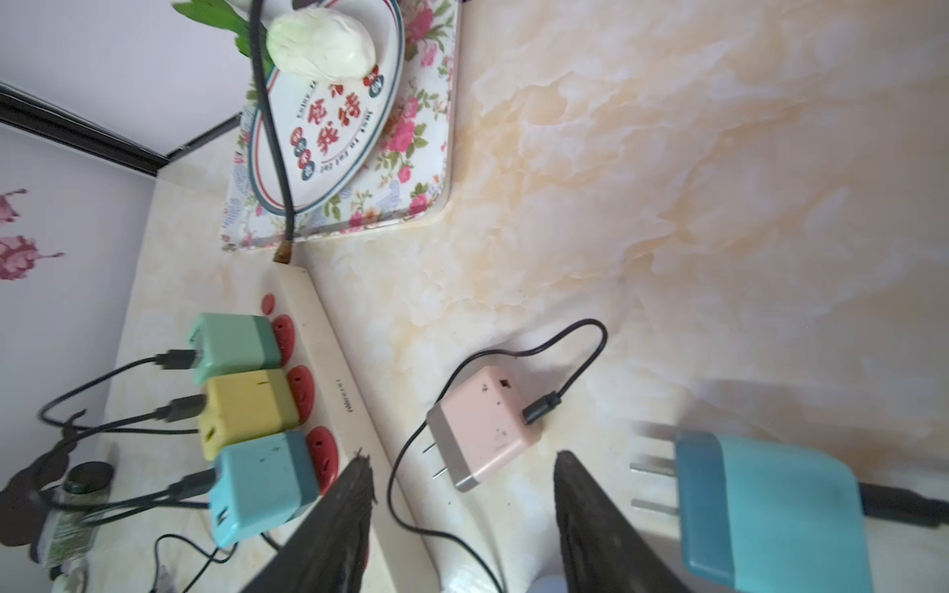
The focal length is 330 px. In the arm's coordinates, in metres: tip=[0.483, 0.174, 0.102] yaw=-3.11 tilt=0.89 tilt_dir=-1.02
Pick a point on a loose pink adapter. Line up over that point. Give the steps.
Loose pink adapter: at (483, 425)
Where the gripper would land: (556, 437)
Offset right in the picture ≈ -0.028 m
Offset up in the picture ≈ 0.006 m
Picture right, in the arm's axes = (cos(yaw), sin(yaw)) = (cos(-3.11), sin(-3.11)) = (-1.000, -0.032)
Picture up, in the arm's axes = (-sin(yaw), cos(yaw)) = (0.032, -1.000)
Move = offset right * picture right + offset up * picture up = -0.028 * (-1.000, -0.032) + 0.006 * (0.032, -1.000) = (0.028, -0.005) m
Goal = tip + move = (0.483, 0.174) + (0.028, -0.005) = (0.511, 0.169) m
Length of the move = sqrt(0.028^2 + (-0.005)^2) = 0.028 m
Already lined up (within 0.02 m)? 0.028 >= 0.02, so no
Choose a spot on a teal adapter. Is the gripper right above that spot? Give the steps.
Teal adapter: at (770, 512)
Where the gripper would land: (556, 437)
Offset right in the picture ≈ 0.075 m
Offset up in the picture ≈ -0.012 m
Picture right, in the arm's axes = (cos(yaw), sin(yaw)) = (cos(-3.11), sin(-3.11)) = (-1.000, -0.032)
Picture up, in the arm's axes = (-sin(yaw), cos(yaw)) = (0.032, -1.000)
Move = offset right * picture right + offset up * picture up = 0.075 * (-1.000, -0.032) + (-0.012) * (0.032, -1.000) = (-0.075, 0.010) m
Goal = tip + move = (0.483, 0.174) + (-0.075, 0.010) = (0.408, 0.184) m
Length of the move = sqrt((-0.075)^2 + 0.010^2) = 0.076 m
Lined up (within 0.02 m)? 0.076 >= 0.02, so no
